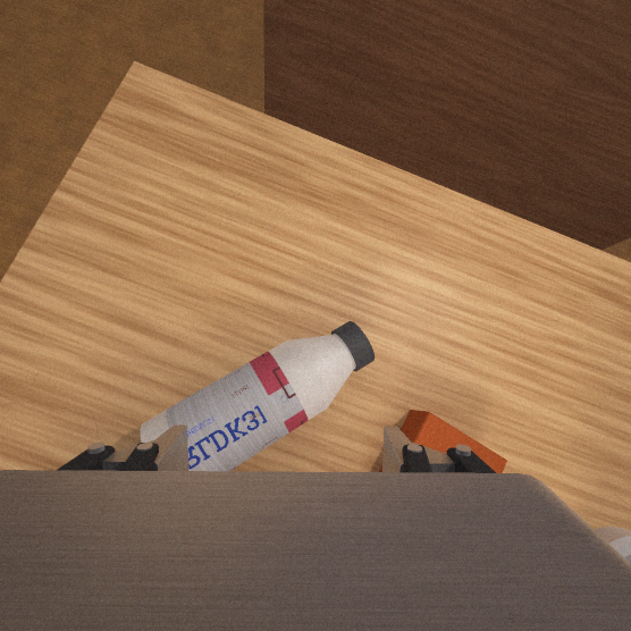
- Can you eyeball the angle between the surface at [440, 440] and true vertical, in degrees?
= 90
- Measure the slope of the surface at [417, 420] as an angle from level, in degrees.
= 90
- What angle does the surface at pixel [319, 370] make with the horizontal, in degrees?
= 23
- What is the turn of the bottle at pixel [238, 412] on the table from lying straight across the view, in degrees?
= 31
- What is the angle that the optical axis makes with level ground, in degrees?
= 75
